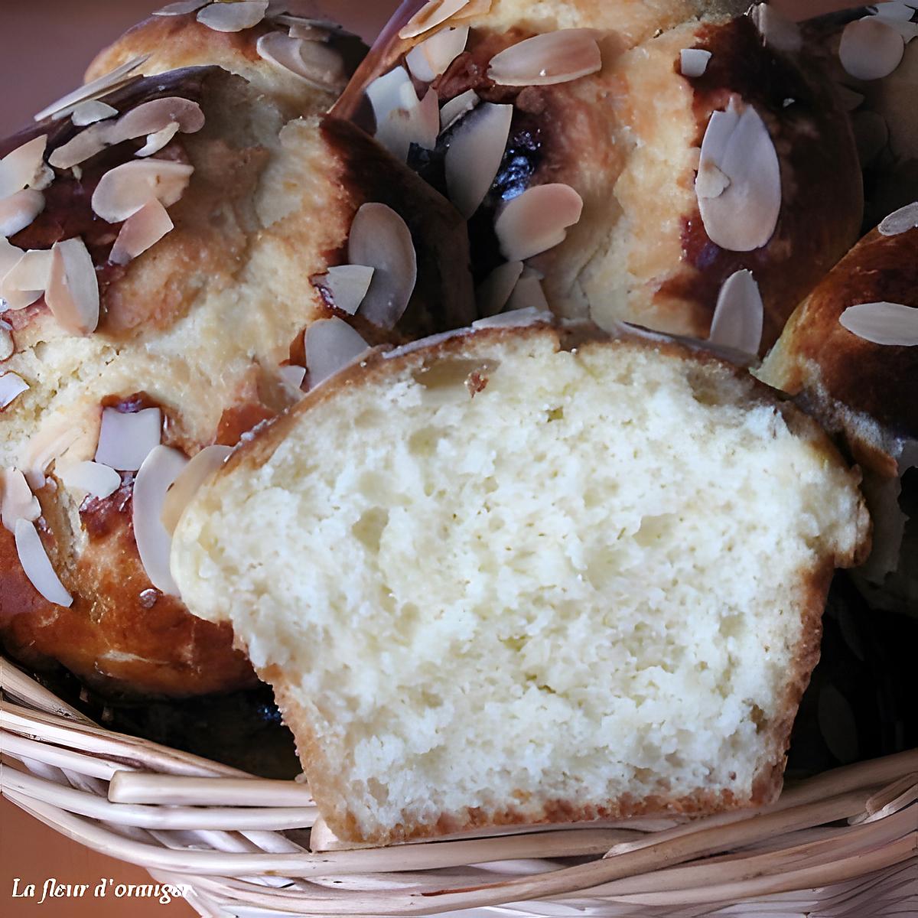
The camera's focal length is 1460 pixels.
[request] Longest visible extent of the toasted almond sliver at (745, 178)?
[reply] 20 millimeters
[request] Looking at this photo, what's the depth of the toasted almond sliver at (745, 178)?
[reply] 192 millimeters
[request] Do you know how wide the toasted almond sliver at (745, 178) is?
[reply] 11 millimeters
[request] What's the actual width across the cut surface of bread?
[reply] 76 millimeters
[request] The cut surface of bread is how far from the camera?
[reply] 163 millimeters
